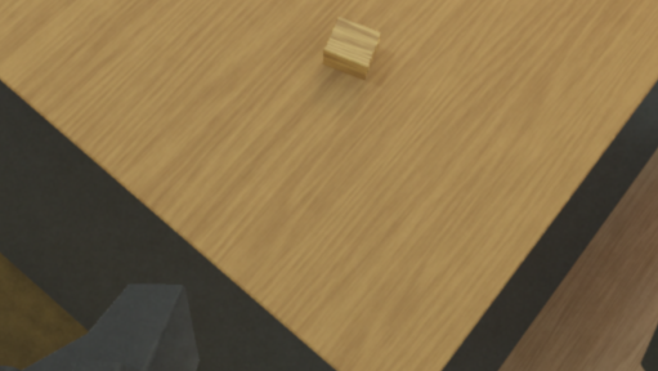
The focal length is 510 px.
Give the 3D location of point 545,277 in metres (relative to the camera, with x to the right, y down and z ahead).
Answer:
(0.478, 0.203, 1.094)

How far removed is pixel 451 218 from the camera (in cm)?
39.1

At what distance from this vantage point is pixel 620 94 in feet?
1.368

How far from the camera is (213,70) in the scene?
0.409m

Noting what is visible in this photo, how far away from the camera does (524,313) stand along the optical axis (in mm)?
1077

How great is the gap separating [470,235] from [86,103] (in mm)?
311

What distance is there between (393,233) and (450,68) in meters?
0.145

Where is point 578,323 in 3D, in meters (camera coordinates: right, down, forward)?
(0.455, 0.252, 0.897)

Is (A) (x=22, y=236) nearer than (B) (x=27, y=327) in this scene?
No

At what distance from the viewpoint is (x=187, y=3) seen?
1.376 feet

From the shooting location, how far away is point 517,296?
42.65 inches

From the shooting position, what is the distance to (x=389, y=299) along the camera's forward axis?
14.86 inches

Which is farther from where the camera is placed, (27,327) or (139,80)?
(27,327)

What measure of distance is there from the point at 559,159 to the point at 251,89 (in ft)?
0.833

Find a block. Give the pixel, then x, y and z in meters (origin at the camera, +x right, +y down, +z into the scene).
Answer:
(350, 48), at (0.017, -0.104, 0.388)

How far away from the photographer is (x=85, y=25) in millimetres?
413

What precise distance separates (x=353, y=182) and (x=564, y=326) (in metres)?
0.741
